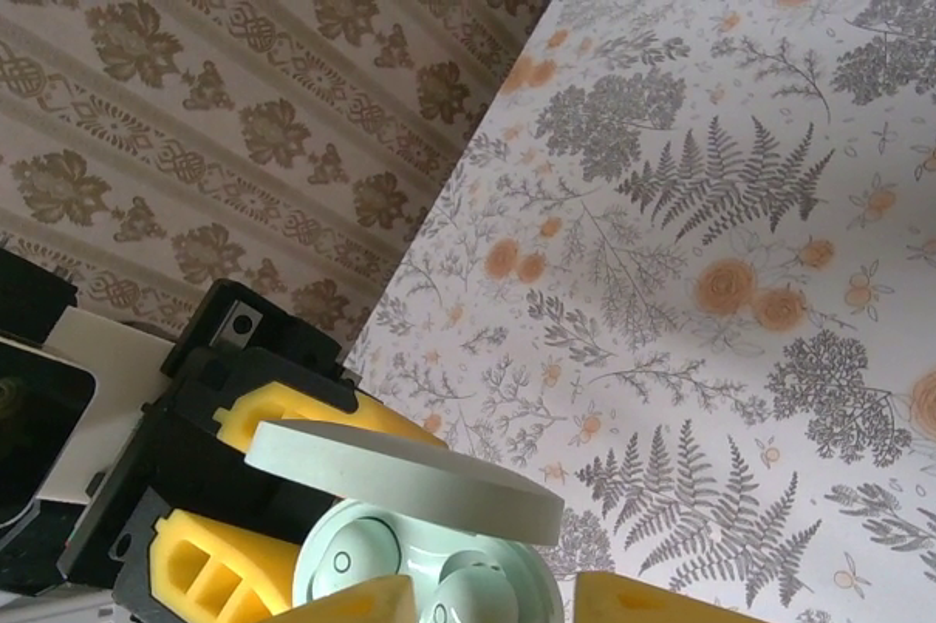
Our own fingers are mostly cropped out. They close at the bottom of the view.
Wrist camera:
Find the gripper displacement, left-right and up-down in the camera view, that aligns it with the earbud at pixel (474, 611).
0.3 centimeters to the left, then 0.8 centimeters down
How far are you from the charging case at pixel (457, 510)? Measure from the fingertips.
1.7 centimeters
